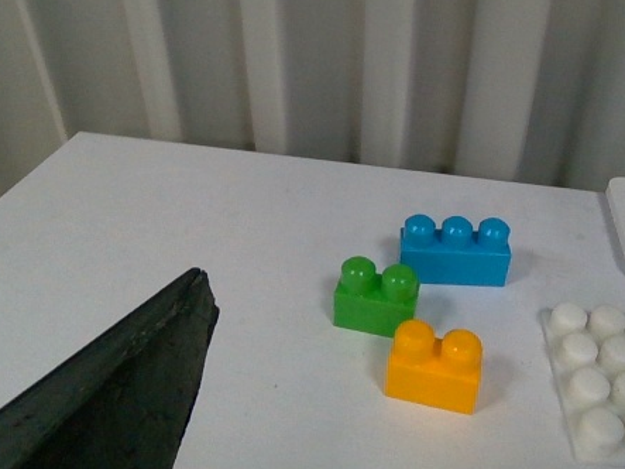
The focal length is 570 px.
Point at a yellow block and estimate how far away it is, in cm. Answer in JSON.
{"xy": [435, 366], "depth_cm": 38.7}
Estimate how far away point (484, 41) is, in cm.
62.0
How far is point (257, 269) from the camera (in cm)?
51.6
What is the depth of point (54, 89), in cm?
73.4
